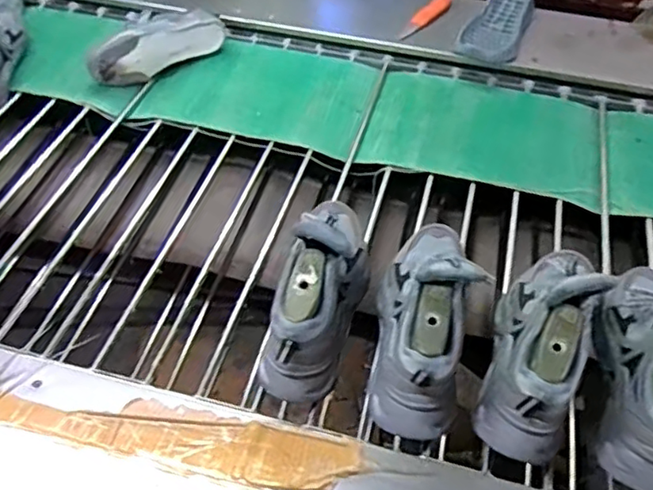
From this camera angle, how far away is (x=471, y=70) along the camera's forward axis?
47.75 inches

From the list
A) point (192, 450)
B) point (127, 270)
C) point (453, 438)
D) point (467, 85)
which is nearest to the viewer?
point (192, 450)

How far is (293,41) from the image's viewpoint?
1.249 meters

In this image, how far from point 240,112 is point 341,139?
19.8cm

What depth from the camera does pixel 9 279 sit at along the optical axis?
1.360m

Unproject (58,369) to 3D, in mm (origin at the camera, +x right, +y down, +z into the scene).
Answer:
(-331, 154, 756)

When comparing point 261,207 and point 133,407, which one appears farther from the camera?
point 261,207

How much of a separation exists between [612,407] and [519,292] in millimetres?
172

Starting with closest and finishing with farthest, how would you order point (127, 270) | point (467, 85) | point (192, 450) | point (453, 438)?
point (192, 450) → point (453, 438) → point (467, 85) → point (127, 270)

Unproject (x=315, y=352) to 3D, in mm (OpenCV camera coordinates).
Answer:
(-12, 124, 706)

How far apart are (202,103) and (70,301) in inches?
20.66

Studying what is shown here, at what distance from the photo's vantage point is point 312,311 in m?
0.690

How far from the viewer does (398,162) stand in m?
1.032

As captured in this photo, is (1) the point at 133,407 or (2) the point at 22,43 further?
(2) the point at 22,43

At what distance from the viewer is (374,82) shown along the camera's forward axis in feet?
3.875

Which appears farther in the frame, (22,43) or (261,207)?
(261,207)

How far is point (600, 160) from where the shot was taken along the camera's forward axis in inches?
41.37

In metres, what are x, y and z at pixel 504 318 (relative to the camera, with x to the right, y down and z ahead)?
(0.232, 0.096, 0.798)

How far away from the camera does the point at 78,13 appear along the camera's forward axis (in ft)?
4.333

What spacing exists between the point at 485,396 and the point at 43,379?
529 millimetres

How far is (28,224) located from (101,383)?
687mm

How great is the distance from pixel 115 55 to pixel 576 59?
0.878 metres

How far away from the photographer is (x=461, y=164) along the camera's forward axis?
1029 mm
